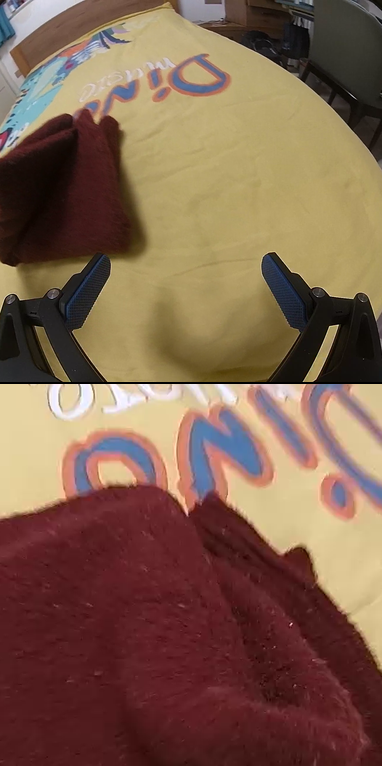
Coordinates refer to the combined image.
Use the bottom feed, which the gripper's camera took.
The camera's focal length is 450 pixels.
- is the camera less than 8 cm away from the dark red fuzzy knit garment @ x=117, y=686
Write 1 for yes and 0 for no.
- 0
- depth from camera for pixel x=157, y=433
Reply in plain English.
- Pixel x=157, y=433 lies at roughly 36.5 cm from the camera.
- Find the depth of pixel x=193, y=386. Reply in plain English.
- Pixel x=193, y=386 is at a depth of 42.2 cm.
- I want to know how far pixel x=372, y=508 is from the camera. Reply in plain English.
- From where the picture was taken, pixel x=372, y=508 is about 36.6 cm away.
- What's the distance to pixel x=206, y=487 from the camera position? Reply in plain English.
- The depth of pixel x=206, y=487 is 33.7 cm.
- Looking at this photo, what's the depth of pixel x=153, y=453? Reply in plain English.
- The z-distance from the camera to pixel x=153, y=453 is 35.0 cm.
